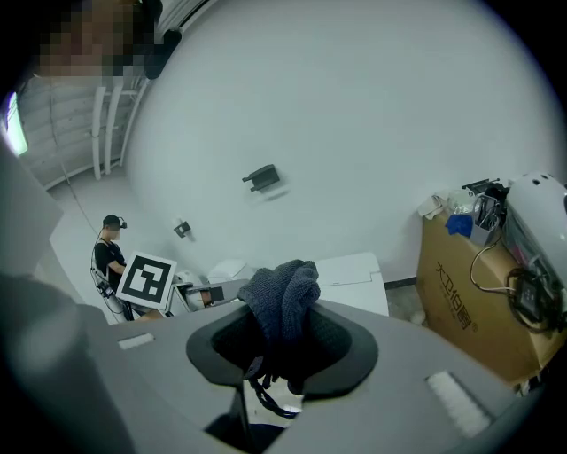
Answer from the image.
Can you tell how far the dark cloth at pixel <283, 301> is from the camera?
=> 8.5 centimeters
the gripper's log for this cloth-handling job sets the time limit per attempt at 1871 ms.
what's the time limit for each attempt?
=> 1871 ms
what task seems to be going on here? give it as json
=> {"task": "picking up or moving a cloth with the gripper"}
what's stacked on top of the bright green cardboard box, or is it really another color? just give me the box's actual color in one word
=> brown
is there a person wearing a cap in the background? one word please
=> yes
